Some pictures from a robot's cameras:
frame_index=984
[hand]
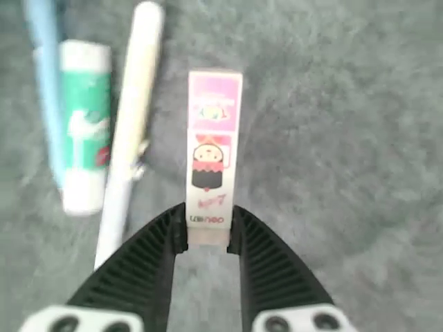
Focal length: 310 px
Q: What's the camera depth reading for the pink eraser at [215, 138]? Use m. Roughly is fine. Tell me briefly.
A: Around 0.12 m.
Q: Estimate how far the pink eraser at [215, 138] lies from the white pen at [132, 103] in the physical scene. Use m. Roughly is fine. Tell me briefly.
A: It comes to 0.06 m.
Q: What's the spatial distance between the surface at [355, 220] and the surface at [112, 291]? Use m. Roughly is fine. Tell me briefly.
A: Best guess: 0.15 m.
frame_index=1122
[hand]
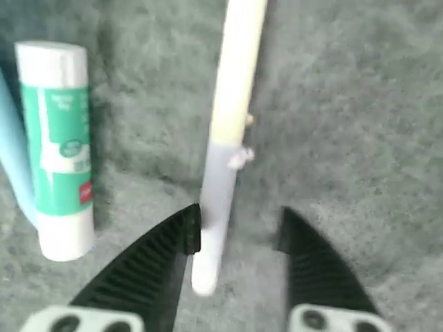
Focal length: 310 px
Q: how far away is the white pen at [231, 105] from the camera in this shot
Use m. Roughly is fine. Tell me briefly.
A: Somewhere near 0.11 m.
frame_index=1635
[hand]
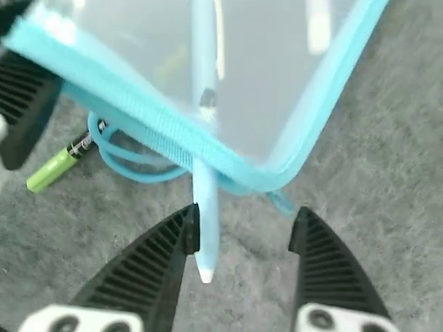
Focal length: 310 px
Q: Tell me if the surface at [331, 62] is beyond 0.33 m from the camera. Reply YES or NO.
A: NO.
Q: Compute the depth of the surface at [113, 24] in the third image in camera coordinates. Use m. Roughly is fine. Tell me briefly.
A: Its depth is about 0.20 m.
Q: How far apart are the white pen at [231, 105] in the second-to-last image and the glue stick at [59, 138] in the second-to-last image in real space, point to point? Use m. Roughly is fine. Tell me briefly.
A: Best guess: 0.06 m.
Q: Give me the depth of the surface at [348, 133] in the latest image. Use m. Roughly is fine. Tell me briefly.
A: I'd say 0.22 m.
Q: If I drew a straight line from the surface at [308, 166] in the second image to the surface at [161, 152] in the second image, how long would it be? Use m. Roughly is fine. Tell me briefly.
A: Close to 0.06 m.
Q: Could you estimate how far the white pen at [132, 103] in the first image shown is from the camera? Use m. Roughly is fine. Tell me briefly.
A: Estimated at 0.15 m.
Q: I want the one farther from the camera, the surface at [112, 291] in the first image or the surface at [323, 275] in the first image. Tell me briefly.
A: The surface at [323, 275] in the first image is more distant.
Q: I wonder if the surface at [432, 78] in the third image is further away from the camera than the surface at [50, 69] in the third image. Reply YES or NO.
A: YES.
